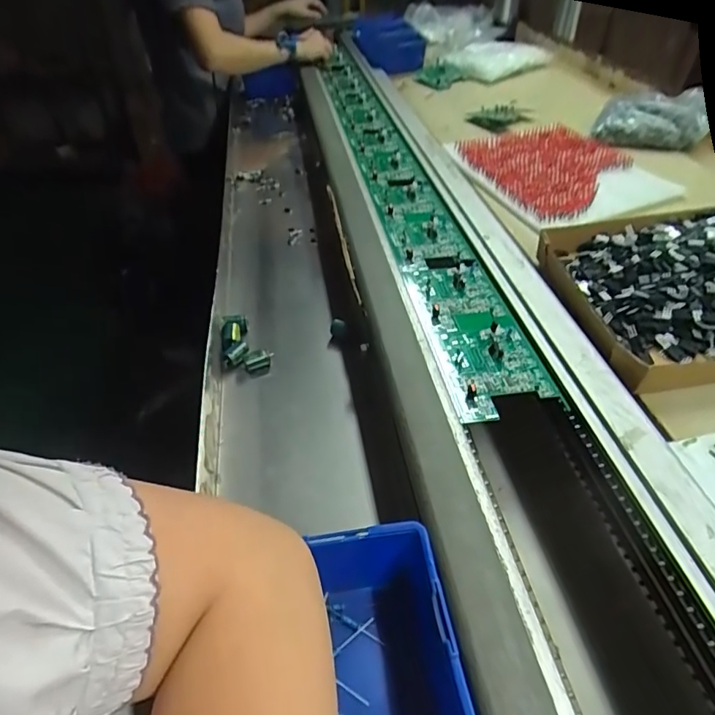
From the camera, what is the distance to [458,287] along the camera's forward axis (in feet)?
1.762

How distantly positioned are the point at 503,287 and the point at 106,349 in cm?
133.7

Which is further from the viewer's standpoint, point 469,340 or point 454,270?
point 454,270

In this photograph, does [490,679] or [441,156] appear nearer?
[490,679]

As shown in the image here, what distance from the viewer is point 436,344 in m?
0.466

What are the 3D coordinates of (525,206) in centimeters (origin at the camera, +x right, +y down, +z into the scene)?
(22.7, -20.4, 67.0)

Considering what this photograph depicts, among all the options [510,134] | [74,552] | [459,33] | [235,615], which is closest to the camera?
[74,552]

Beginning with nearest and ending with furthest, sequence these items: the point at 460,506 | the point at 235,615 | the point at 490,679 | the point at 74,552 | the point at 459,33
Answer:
the point at 74,552, the point at 235,615, the point at 490,679, the point at 460,506, the point at 459,33

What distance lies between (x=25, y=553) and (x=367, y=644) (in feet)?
0.773

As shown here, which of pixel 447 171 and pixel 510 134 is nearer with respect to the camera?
pixel 447 171

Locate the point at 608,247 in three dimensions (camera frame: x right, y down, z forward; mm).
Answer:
(283, -124, 558)

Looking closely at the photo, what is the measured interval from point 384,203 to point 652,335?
382 millimetres

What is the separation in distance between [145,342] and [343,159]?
3.255ft

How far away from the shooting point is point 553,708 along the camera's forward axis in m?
0.247

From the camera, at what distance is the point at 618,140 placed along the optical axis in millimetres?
790

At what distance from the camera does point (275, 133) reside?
1.126 m

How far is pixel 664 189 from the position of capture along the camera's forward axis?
2.224 feet

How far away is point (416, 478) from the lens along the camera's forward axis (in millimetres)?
352

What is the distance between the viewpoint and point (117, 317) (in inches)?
56.52

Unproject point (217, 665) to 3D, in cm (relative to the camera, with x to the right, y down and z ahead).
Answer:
(-5.3, 11.7, 18.7)

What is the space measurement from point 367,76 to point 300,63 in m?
0.174

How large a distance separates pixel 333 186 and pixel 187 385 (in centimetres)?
110.2

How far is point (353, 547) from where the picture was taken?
0.318 metres
